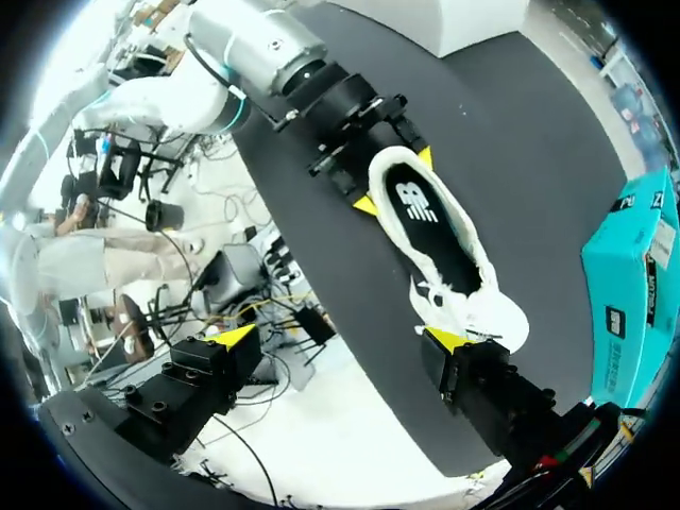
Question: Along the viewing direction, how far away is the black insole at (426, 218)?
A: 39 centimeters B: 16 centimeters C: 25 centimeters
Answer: C

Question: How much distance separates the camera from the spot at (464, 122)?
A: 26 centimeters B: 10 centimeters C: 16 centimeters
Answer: A

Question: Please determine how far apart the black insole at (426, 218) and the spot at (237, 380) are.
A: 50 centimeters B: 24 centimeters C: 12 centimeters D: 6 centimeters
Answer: B

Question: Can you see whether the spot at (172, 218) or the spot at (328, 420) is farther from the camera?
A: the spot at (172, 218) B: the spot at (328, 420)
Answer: A

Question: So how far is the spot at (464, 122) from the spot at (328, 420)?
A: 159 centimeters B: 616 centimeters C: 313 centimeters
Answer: A

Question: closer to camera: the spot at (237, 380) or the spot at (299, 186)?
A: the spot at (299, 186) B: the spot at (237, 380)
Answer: B

